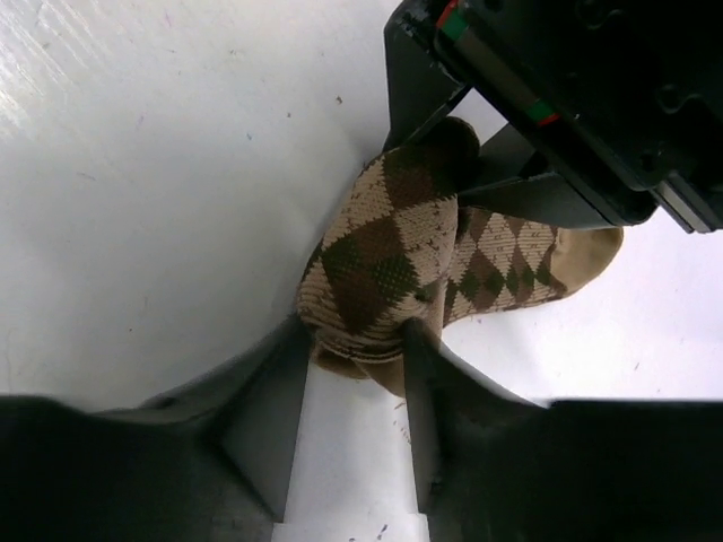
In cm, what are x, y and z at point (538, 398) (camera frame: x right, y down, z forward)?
(9.8, 7.5, 25.8)

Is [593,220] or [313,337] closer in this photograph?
[593,220]

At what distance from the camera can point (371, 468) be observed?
0.579 feet

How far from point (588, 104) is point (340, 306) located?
8.5 centimetres

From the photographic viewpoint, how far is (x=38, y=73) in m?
0.11

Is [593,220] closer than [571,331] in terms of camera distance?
Yes

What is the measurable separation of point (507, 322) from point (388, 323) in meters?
0.12

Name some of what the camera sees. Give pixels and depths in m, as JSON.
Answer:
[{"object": "sock", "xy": [390, 253], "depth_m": 0.132}]

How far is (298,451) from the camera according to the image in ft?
0.35

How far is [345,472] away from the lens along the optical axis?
0.551 ft

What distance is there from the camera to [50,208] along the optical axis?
10.8 centimetres

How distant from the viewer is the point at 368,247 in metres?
0.13

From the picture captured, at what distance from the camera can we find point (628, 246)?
34.2 centimetres

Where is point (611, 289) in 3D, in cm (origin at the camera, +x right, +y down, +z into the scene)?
(17.6, 1.5, 32.3)

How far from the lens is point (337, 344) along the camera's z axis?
0.14 metres

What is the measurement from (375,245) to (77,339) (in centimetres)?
8.3

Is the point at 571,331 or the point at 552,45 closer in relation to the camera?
the point at 552,45

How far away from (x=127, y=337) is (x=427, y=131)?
10.3 centimetres
